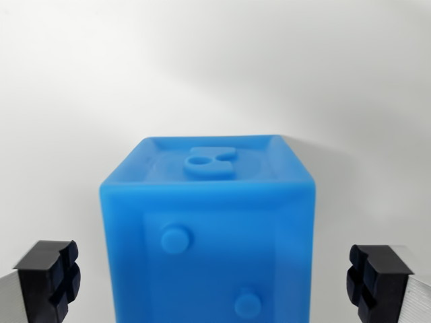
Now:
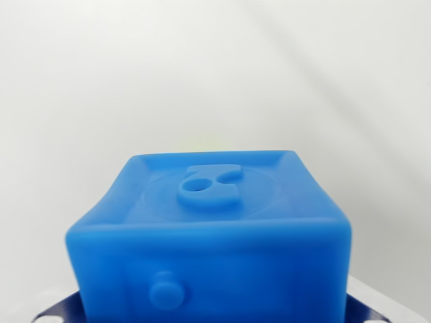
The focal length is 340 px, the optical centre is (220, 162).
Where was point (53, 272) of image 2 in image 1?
out of view
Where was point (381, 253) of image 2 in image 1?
out of view
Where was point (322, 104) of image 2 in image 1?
out of view
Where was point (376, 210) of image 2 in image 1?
out of view
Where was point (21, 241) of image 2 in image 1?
out of view
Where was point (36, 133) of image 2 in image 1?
out of view
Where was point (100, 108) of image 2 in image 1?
out of view
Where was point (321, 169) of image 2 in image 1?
out of view
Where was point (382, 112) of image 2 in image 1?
out of view
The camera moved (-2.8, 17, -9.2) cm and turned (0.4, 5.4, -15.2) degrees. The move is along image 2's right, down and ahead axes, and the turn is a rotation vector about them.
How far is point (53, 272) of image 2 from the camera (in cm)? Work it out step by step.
Same point in image 1: out of view, so can't triangulate
Depth by eye ≈ 30.2 cm
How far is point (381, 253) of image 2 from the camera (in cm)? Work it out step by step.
Same point in image 1: out of view, so can't triangulate
Depth by eye ≈ 30.0 cm
